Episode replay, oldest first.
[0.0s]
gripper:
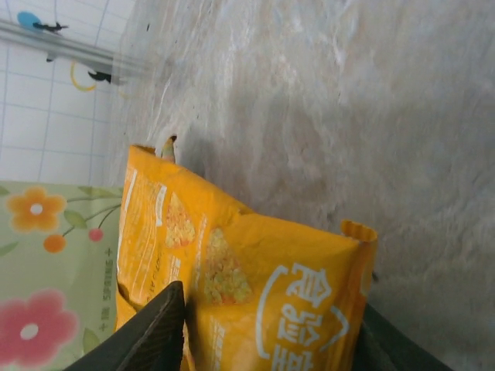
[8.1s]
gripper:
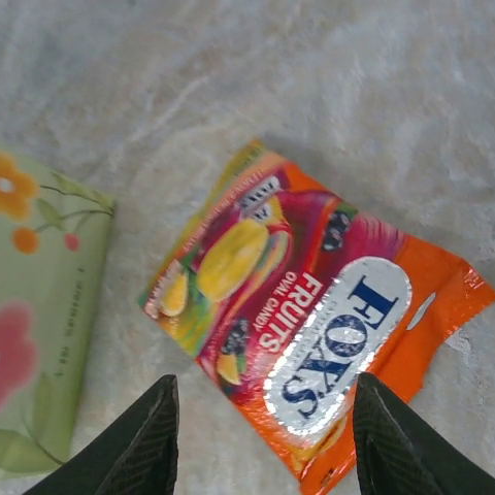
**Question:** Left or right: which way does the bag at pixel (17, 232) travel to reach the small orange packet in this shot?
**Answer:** right

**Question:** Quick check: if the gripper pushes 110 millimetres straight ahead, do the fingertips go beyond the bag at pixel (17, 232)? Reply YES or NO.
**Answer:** NO

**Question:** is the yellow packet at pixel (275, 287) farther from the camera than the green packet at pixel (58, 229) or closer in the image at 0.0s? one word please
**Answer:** closer

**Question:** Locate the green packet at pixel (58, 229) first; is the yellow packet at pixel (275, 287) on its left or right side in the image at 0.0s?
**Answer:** right

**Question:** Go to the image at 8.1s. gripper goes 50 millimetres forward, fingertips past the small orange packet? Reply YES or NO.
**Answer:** NO

